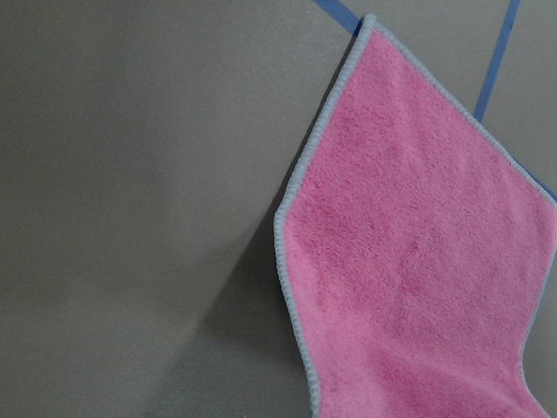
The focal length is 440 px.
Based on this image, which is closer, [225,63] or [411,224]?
[225,63]

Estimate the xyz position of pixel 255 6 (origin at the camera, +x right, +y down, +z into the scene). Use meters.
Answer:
(-0.011, -0.099, 0.213)

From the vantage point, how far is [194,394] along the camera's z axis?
0.690 feet

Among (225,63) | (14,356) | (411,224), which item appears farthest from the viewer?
(411,224)

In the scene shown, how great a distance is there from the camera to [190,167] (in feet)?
0.66

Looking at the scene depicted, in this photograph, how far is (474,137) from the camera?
294mm

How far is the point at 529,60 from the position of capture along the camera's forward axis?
0.32m

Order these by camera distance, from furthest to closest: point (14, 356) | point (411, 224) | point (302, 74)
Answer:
1. point (411, 224)
2. point (302, 74)
3. point (14, 356)

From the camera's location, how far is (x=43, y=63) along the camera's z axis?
0.17 meters

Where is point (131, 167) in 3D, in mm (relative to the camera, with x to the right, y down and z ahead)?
(-64, -18, 190)

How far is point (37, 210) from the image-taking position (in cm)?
17.4

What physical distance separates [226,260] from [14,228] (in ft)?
0.30

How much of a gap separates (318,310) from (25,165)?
15.1 cm

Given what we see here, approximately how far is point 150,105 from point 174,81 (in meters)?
0.02

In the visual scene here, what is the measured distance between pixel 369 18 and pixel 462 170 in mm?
116

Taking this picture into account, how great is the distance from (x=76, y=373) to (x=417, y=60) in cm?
24.7

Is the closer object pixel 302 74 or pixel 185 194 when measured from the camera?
pixel 185 194

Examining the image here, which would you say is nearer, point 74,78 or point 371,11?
point 74,78

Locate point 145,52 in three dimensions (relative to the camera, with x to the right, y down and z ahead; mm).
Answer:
(-58, -68, 190)

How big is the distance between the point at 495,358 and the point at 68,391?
284 mm

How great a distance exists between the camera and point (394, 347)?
26.2 cm

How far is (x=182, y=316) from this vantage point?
20.5cm

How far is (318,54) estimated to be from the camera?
0.23 meters
